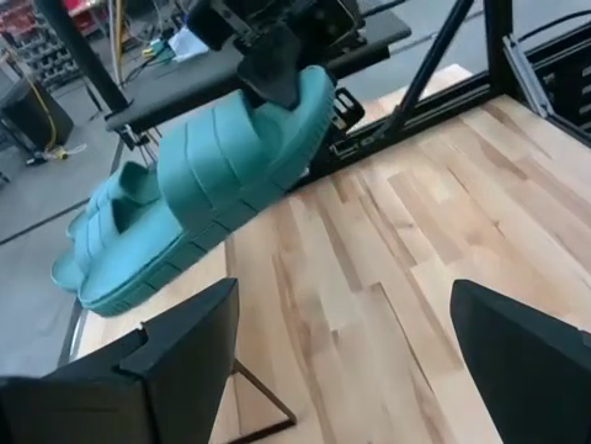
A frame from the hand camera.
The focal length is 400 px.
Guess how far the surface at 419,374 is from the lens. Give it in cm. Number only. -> 44.7
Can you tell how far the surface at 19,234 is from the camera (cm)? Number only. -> 316.8
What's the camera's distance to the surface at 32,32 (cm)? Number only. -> 467.3
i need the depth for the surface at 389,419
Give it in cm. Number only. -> 42.6
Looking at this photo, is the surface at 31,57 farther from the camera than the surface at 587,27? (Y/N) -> Y
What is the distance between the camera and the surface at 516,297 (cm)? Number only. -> 46.3
